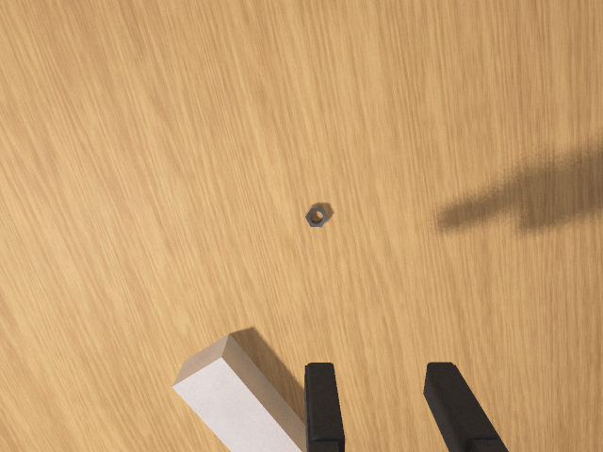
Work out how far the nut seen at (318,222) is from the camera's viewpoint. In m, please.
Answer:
about 0.252 meters
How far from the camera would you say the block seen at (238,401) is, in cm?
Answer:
about 26.4 centimeters
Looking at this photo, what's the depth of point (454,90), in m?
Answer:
about 0.233 meters
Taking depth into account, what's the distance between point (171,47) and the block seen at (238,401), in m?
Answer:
about 0.233 meters
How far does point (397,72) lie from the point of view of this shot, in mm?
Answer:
about 230 millimeters
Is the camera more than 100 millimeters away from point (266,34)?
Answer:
yes
